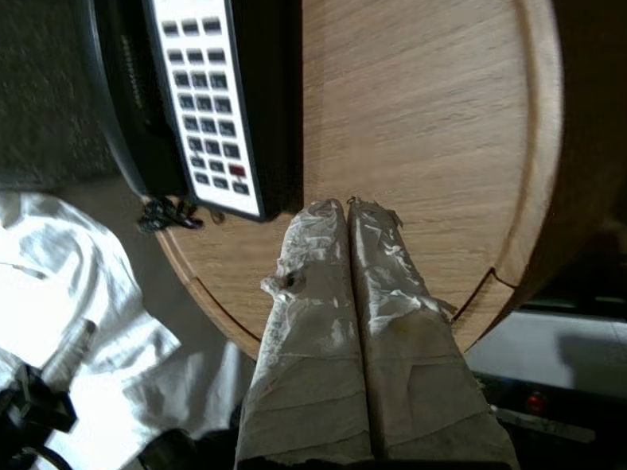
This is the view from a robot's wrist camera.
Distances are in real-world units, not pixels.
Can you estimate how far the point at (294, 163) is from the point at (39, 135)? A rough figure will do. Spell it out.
Nineteen inches
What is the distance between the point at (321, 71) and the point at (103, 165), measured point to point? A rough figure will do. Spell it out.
Twenty-one inches
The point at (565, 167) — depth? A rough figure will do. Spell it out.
Nine inches
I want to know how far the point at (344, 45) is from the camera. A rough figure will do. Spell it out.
Twelve inches
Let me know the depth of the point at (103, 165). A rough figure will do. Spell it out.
Twenty-nine inches
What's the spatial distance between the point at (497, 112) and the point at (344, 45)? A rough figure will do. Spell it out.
Four inches
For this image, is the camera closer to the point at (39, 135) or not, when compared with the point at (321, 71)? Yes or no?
No
